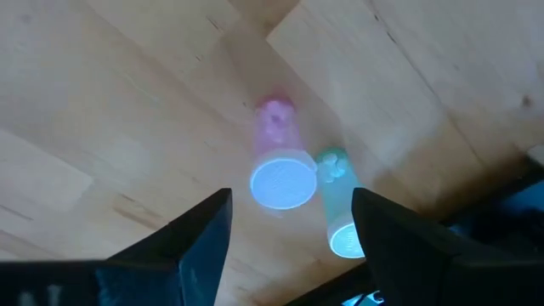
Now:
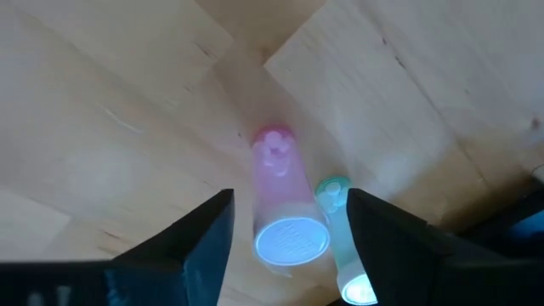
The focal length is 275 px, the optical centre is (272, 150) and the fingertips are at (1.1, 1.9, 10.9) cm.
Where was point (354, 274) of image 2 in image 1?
[342, 225]
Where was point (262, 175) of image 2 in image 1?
[263, 142]
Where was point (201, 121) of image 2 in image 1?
[210, 90]
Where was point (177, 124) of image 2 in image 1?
[188, 91]
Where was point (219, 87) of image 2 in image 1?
[226, 57]
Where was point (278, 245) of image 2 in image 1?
[271, 187]
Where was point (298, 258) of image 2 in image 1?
[290, 202]
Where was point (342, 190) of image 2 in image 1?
[338, 162]
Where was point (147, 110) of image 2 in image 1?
[162, 78]
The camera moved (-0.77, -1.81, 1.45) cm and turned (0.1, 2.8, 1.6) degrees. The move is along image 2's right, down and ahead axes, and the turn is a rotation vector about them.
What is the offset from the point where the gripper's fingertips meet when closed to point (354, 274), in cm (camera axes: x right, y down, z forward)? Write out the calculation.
Same point in image 1: (342, 225)
Lens distortion: small
Without the rotation = (342, 225) rotated by (-0.1, -2.8, -1.6) degrees = (330, 223)
Disparity in y = 223 - 274 = -51 px
Pixels from centre = 223 - 150 = 73 px
Depth = (focal length × move down - pixels from centre × move ahead) / disparity = (275 × (-1.81) - 73 × 1.45) / (-51) = (-497.75 - 105.85) / (-51) = -603.6 / (-51) = 11.8 cm
Right of the camera = (x - centre x) × depth / focal length = (354 - 272) × 11.8 / 275 = 3.5 cm
Down from the camera = (y - centre y) × depth / focal length = (274 - 150) × 11.8 / 275 = 5.3 cm
Offset = (right, down, depth) - fingertips = (3.5, 5.3, 11.8) - (1.1, 1.9, 10.9) = (2.4, 3.4, 0.9) cm
Between the fingers? no
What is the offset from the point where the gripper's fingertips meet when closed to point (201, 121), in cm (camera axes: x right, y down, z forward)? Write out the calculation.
Same point in image 1: (210, 90)
Lens distortion: small
Without the rotation = (210, 90) rotated by (-0.1, -2.8, -1.6) degrees = (194, 92)
Disparity in y = 92 - 121 = -29 px
Pixels from centre = 92 - 150 = -58 px
Depth = (focal length × move down - pixels from centre × move ahead) / disparity = (275 × (-1.81) - (-58) × 1.45) / (-29) = (-497.75 - (-84.1)) / (-29) = -413.65 / (-29) = 14.3 cm
Right of the camera = (x - centre x) × depth / focal length = (201 - 272) × 14.3 / 275 = -3.7 cm
Down from the camera = (y - centre y) × depth / focal length = (121 - 150) × 14.3 / 275 = -1.5 cm
Offset = (right, down, depth) - fingertips = (-3.7, -1.5, 14.3) - (1.1, 1.9, 10.9) = (-4.8, -3.4, 3.4) cm
Between the fingers? no
